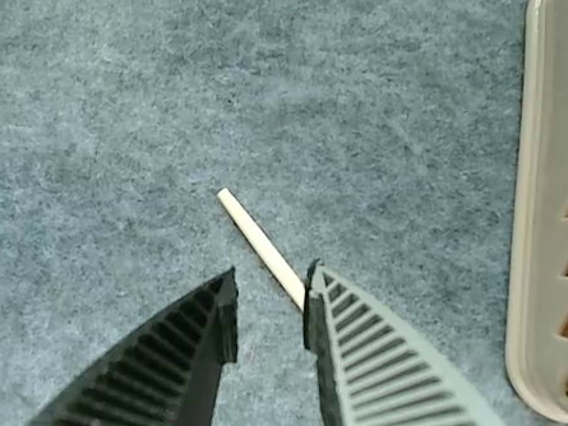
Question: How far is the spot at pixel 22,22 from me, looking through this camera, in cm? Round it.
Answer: It's roughly 20 cm from the lens.

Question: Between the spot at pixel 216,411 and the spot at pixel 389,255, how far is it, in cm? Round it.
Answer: Around 7 cm.

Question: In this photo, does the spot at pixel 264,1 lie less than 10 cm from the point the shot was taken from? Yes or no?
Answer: no

